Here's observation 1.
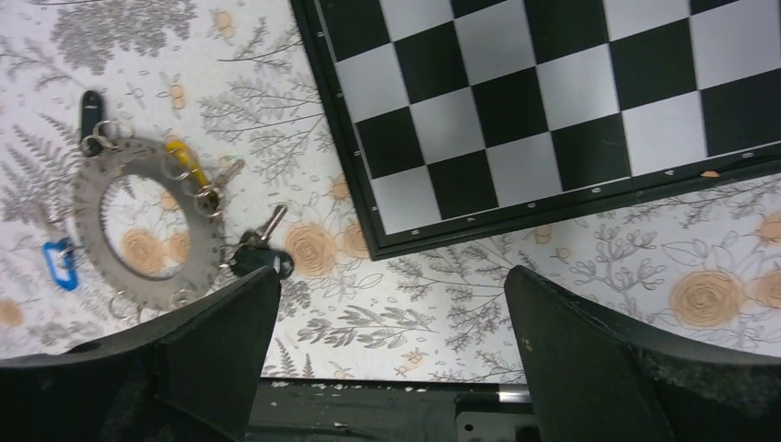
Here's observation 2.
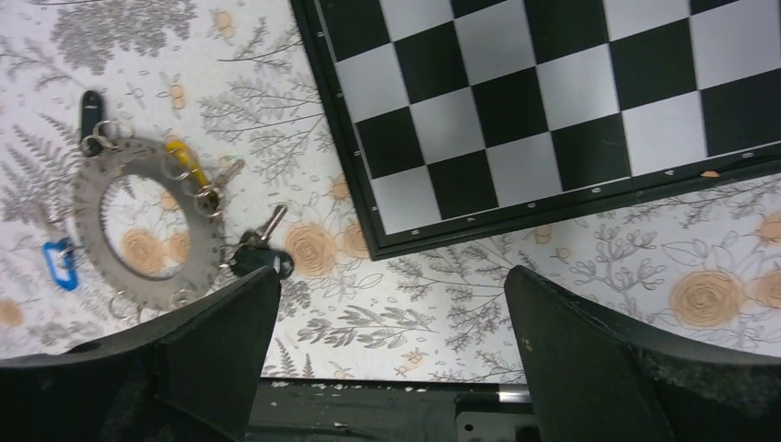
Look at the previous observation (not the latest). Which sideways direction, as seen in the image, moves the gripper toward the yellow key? Left
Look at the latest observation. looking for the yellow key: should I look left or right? Left
